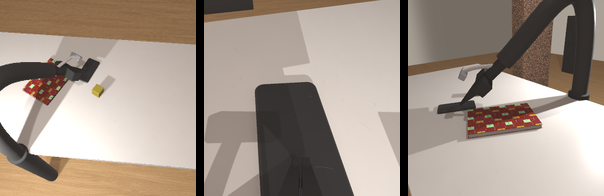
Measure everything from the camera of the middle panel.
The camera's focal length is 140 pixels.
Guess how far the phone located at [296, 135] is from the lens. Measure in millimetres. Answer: about 131 millimetres
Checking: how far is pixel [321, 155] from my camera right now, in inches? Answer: about 4.9 inches
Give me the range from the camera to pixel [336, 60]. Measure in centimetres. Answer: about 22.1 centimetres
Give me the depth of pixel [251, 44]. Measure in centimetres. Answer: about 20.6 centimetres
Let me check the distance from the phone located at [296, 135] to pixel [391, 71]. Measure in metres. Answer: about 0.196 metres
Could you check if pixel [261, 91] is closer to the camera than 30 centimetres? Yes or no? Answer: yes
